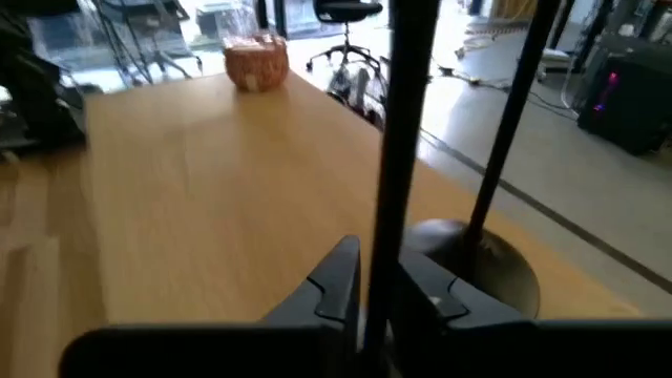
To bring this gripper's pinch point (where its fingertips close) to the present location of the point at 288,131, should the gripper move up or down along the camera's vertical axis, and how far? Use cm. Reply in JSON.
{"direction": "up", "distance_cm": 6.2}

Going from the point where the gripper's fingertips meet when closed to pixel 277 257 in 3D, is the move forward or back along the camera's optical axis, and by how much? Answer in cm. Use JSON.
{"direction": "forward", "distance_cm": 5.6}

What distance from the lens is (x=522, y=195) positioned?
1.728 m

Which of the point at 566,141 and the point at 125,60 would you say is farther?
the point at 125,60

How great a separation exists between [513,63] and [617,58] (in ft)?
4.474

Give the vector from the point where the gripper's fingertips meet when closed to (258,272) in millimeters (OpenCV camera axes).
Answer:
(-50, 21, 50)

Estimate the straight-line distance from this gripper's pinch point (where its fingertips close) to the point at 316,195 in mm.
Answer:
98

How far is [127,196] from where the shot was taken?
0.198 metres

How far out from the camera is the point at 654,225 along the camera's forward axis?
1.592 metres

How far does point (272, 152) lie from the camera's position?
0.239 metres

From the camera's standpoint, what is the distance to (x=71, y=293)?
1.025 ft

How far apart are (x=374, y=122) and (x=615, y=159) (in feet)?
4.975

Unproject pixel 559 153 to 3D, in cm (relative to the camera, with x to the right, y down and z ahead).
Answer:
(132.6, -21.2, 206.1)

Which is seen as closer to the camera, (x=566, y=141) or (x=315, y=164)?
(x=315, y=164)

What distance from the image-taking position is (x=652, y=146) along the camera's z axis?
79.69 inches

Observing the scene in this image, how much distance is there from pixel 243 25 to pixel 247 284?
3691mm

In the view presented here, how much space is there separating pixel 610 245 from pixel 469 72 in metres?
2.073

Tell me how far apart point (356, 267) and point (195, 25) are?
146.19 inches

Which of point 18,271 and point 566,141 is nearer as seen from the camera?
point 18,271

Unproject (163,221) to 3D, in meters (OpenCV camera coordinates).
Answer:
(-0.097, 0.018, 0.183)

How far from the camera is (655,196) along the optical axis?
175.5 centimetres

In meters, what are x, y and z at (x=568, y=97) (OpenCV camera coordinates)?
(1.811, -0.731, 2.693)

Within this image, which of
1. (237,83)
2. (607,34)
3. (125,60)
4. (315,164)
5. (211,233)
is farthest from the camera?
(125,60)

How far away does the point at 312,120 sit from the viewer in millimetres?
279

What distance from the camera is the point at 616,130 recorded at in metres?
2.135

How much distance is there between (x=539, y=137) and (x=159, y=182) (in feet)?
8.116

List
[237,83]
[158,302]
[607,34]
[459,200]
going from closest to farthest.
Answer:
[158,302] → [459,200] → [237,83] → [607,34]
